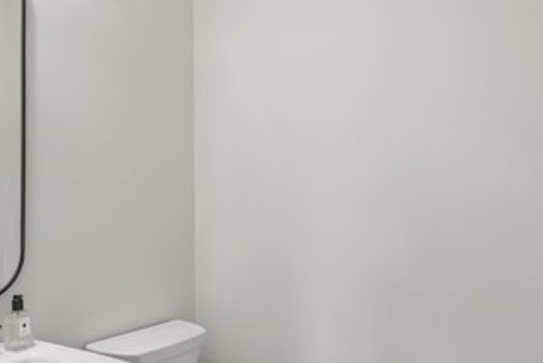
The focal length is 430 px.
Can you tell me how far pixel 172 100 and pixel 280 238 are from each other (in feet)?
2.39

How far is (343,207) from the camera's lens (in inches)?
63.6

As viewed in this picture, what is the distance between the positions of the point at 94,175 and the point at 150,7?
28.8 inches

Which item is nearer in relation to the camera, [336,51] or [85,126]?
[85,126]

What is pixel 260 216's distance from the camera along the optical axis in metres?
1.76

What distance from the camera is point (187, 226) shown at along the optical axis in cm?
186

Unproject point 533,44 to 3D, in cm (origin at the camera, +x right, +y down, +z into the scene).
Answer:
(76, -39, 140)

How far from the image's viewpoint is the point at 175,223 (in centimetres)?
179

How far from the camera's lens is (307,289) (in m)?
1.65

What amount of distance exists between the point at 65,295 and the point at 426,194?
122cm

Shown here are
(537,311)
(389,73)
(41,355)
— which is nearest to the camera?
(41,355)

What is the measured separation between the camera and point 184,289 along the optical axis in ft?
5.96

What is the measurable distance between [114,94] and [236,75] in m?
0.54

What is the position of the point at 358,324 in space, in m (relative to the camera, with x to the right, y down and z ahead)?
(0.30, 0.52, 1.56)

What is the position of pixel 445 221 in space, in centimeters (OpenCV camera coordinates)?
(55, 14, 147)

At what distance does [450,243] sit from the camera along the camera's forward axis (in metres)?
1.46

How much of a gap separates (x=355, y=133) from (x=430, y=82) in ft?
0.93

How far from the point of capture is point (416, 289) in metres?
1.49

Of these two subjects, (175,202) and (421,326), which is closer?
(421,326)

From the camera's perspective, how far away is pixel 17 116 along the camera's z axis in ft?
3.96

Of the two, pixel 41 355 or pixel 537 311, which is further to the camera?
pixel 537 311

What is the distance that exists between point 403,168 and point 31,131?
47.4 inches

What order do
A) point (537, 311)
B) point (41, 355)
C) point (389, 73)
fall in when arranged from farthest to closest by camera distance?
point (389, 73) → point (537, 311) → point (41, 355)
